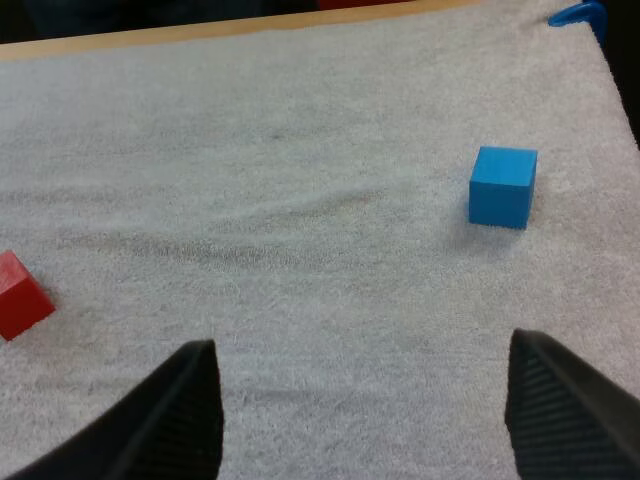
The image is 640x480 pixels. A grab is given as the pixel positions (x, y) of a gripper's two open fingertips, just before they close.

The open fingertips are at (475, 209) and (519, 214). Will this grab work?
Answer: No

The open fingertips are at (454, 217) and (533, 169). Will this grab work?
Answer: Yes

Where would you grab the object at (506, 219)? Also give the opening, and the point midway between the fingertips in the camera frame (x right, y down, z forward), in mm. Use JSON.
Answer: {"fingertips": [[458, 192], [546, 203]], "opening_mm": 62, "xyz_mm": [126, -37, 441]}

